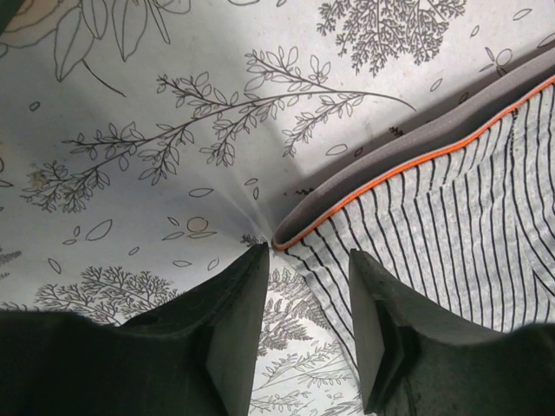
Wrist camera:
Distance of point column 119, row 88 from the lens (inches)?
4.3

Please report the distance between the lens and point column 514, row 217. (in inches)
7.0

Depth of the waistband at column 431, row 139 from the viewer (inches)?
5.5

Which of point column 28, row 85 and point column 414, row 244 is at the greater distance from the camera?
point column 414, row 244

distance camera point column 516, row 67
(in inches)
5.4

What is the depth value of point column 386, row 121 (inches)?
5.4

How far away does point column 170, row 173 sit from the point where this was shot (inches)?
5.0

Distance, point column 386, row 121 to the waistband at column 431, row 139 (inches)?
0.8

